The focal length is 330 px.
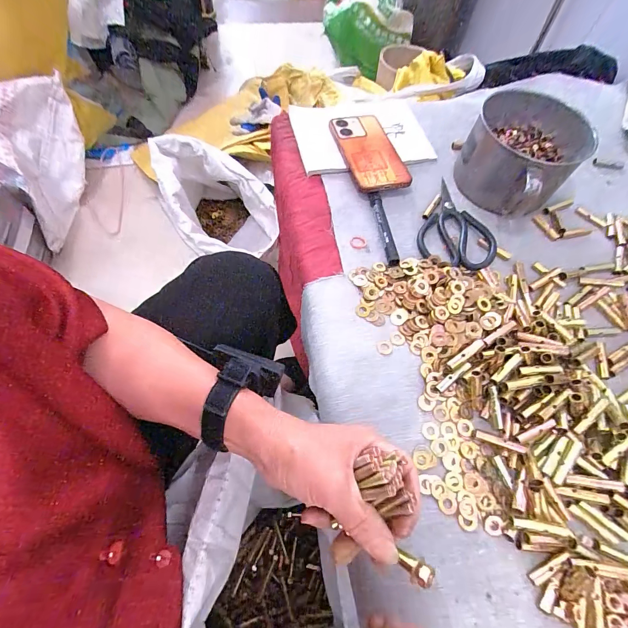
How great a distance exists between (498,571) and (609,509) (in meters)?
0.118

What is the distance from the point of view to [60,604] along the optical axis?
9.43 inches

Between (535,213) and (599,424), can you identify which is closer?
(599,424)

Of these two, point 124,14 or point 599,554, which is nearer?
point 599,554

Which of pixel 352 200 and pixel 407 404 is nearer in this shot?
pixel 407 404

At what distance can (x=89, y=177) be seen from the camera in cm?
92.2

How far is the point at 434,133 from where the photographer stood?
20.86 inches

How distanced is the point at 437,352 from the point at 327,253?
0.176 metres

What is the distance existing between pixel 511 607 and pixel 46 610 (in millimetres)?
351

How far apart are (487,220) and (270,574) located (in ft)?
1.859

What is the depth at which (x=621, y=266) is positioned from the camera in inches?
16.36

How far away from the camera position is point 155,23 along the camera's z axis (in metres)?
0.842

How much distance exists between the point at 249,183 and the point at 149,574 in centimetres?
62.7

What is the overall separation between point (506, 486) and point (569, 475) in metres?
0.059

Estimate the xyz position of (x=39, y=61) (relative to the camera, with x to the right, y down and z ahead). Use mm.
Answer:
(-611, -562, 735)

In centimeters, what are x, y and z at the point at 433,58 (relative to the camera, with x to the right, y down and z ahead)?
(27.2, -58.0, 75.2)

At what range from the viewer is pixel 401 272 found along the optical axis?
15.66 inches

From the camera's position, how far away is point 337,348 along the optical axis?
35.7cm

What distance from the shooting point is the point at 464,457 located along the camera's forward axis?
316 mm

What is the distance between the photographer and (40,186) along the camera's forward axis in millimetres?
831

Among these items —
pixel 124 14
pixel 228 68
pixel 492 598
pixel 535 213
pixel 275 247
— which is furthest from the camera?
pixel 228 68

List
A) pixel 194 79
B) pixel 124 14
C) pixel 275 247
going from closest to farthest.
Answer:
1. pixel 275 247
2. pixel 124 14
3. pixel 194 79

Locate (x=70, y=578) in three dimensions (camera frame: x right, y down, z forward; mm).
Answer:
(-182, 198, 247)
